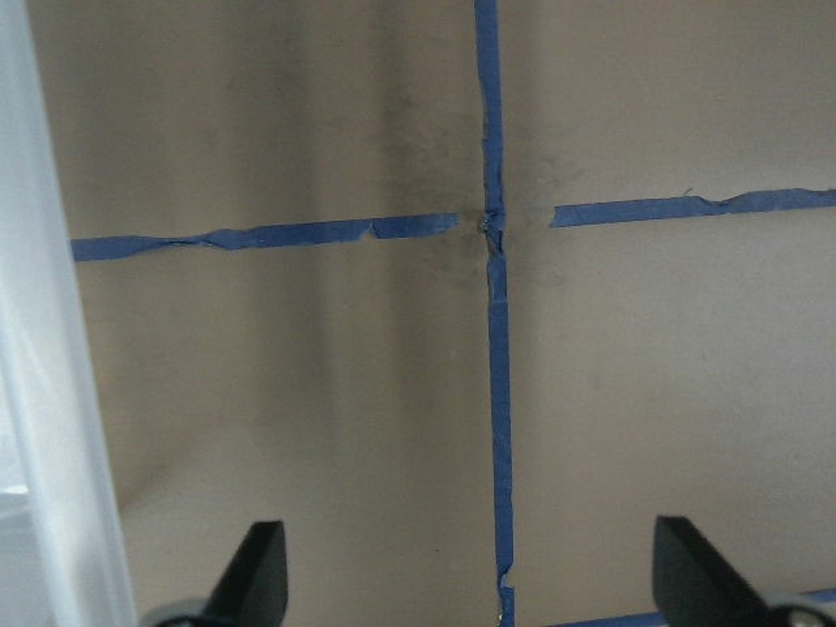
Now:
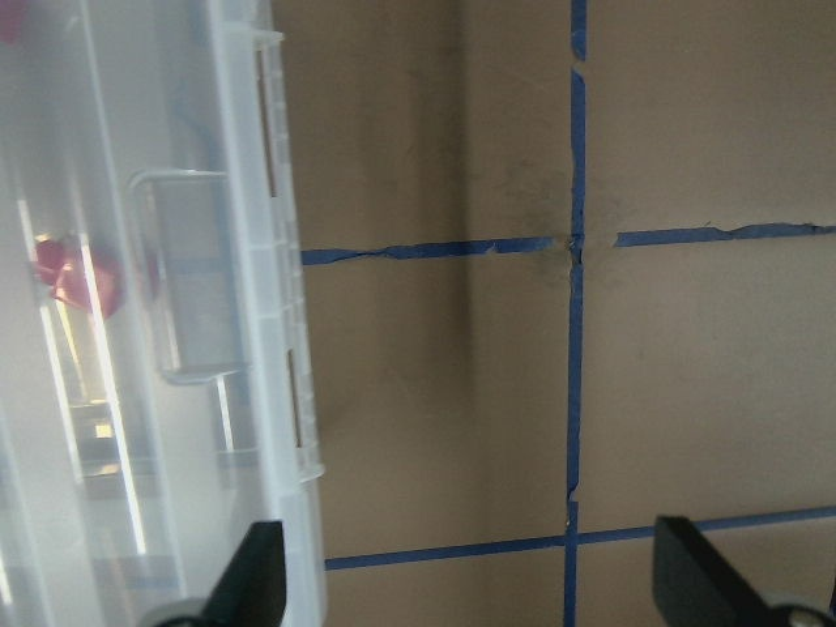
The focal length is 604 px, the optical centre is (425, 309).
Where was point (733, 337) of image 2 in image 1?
[729, 355]
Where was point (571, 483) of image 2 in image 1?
[503, 564]
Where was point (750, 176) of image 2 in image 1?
[749, 120]
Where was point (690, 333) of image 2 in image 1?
[666, 351]
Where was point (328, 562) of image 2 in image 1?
out of view
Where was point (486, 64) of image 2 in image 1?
out of view
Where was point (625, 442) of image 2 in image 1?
[577, 505]
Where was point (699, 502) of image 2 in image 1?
hidden
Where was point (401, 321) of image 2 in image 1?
[239, 341]
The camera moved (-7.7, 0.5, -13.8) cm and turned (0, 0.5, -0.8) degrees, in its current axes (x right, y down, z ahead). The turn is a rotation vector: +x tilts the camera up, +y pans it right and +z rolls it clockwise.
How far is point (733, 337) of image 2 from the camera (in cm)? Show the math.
In image 1: (729, 355)
Lens distortion: small
With the camera's turn undone = (729, 355) rotated by (0, -0.5, 0.8) degrees = (722, 359)
Disparity in y = 359 - 337 = 22 px
Pixels from centre = 359 - 309 = 50 px
Depth = (focal length × move down - pixels from centre × move ahead) / disparity = (604 × 0.5 - 50 × (-13.8)) / 22 = (302 - (-690)) / 22 = 992 / 22 = 45.1 cm
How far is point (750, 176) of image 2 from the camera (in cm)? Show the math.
In image 1: (749, 120)
Lens distortion: small
With the camera's turn undone = (749, 120) rotated by (0, -0.5, 0.8) degrees = (745, 125)
Disparity in y = 125 - 176 = -51 px
Pixels from centre = 125 - 309 = -184 px
Depth = (focal length × move down - pixels from centre × move ahead) / disparity = (604 × 0.5 - (-184) × (-13.8)) / (-51) = (302 - 2539.2) / (-51) = -2237.2 / (-51) = 43.9 cm
